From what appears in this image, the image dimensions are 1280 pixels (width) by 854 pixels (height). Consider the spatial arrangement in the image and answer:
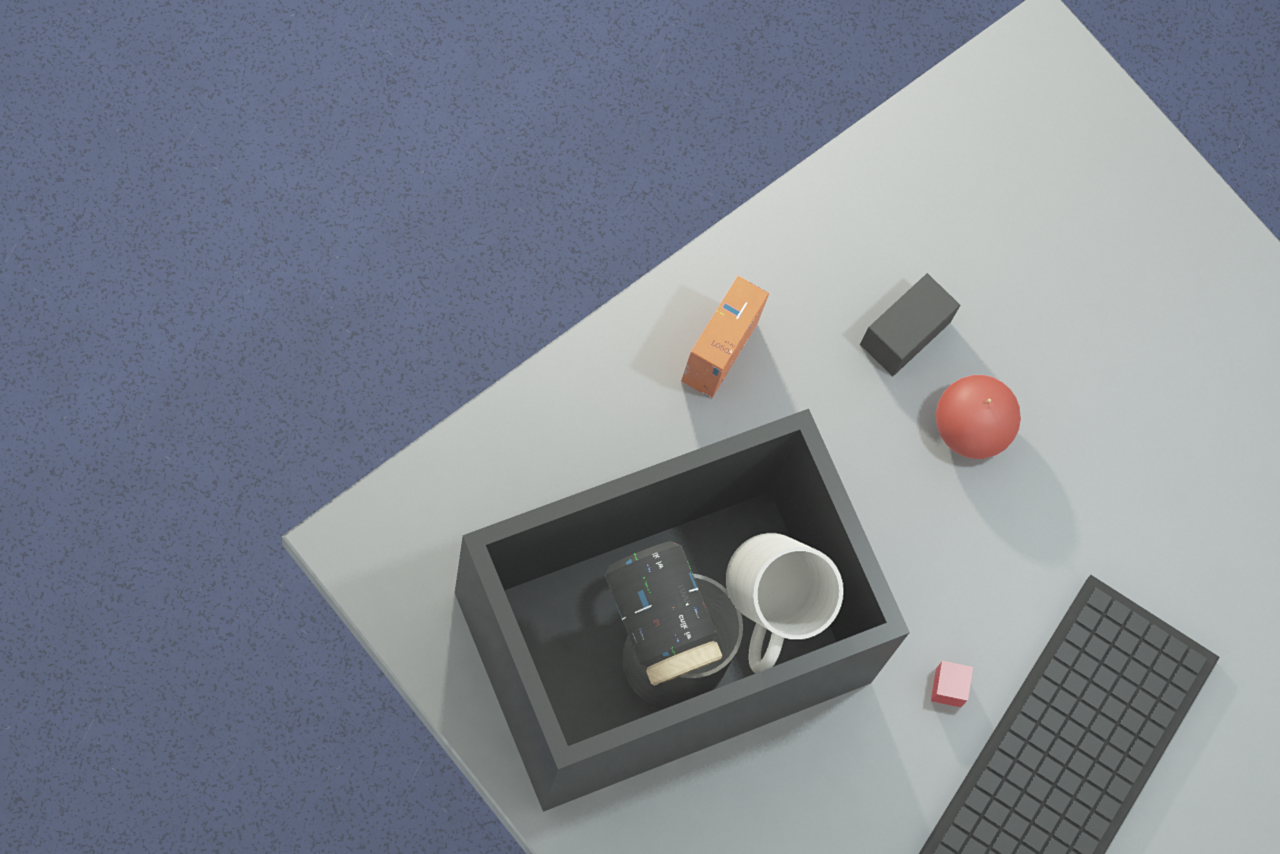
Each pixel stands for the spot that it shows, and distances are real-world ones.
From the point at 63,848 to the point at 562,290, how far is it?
2.691 feet

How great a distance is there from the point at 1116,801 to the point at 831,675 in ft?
0.94

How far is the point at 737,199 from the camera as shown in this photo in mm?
3179

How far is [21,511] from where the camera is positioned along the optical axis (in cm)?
297.6

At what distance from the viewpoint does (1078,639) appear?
7.733 ft

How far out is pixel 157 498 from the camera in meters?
3.00

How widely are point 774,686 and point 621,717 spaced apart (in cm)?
19.3

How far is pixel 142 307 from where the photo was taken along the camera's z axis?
3064mm

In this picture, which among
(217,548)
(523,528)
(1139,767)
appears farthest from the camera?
(217,548)

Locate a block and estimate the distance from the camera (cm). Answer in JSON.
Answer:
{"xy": [951, 684], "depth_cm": 232.3}

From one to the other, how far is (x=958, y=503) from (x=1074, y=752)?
23.8cm

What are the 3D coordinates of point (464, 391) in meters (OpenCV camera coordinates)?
(-0.195, -0.039, 3.070)

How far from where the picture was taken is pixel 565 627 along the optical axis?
232.9 cm

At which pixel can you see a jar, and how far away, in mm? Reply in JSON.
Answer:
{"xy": [663, 612], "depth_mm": 2152}

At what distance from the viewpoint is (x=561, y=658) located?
7.613ft

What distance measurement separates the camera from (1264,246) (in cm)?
251.4

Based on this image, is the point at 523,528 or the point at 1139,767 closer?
the point at 523,528

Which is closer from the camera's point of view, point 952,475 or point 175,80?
point 952,475

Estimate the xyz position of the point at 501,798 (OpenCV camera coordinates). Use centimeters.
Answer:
(-11.4, 30.6, 228.0)
